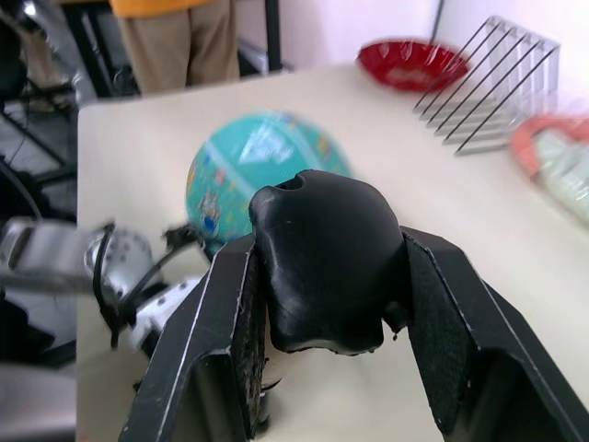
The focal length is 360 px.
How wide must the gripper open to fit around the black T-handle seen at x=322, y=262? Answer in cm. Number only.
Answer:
3.4
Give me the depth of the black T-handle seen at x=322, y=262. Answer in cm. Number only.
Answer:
7.7
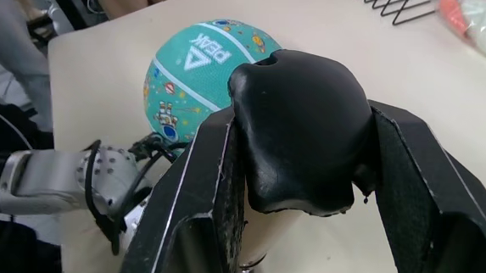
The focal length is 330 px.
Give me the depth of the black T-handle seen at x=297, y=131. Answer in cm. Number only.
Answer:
7.8
